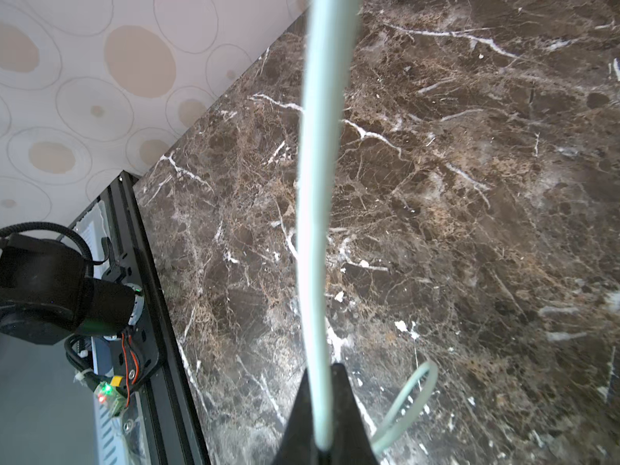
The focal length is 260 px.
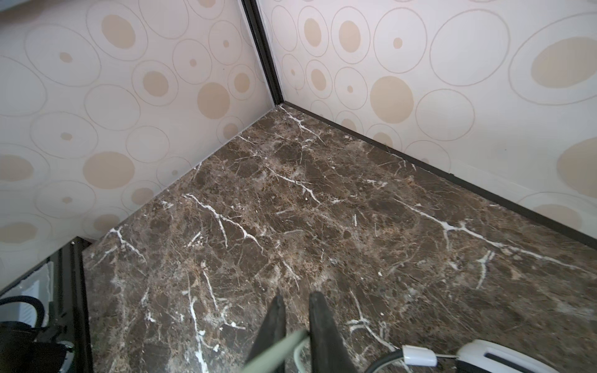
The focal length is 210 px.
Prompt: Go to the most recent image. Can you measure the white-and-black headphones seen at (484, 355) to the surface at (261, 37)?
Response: Measured in 3D, the distance from the white-and-black headphones seen at (484, 355) to the surface at (261, 37) is 31.2 in.

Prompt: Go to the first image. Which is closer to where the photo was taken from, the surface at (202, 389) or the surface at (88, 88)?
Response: Comparing the surface at (202, 389) with the surface at (88, 88), the nearer to the camera is the surface at (202, 389).

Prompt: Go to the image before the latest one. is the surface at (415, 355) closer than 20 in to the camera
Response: yep

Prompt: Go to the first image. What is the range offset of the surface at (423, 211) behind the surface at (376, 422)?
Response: The range offset of the surface at (423, 211) beyond the surface at (376, 422) is 1.7 in.

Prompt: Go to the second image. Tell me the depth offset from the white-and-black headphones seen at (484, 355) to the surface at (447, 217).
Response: Taking the white-and-black headphones seen at (484, 355) as the reference, the surface at (447, 217) is farther away by 6.6 in.

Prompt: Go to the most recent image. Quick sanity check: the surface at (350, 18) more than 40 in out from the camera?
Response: nope

